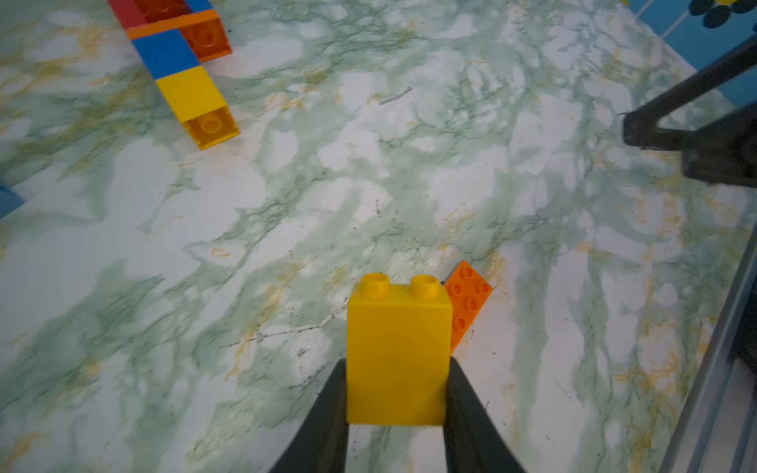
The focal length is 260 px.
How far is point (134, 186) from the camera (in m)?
0.189
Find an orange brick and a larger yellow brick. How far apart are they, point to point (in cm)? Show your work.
Orange brick: pixel (469, 291), depth ≈ 20.5 cm
Larger yellow brick: pixel (398, 316), depth ≈ 8.2 cm
Offset in the image plane ≈ 6.3 cm
Depth offset = 20.5 - 8.2 = 12.3 cm
Straight-line distance = √(offset in the image plane² + depth offset²) = √(6.3² + 12.3²) = 13.8 cm
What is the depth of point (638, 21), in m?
0.434
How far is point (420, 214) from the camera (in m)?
0.229
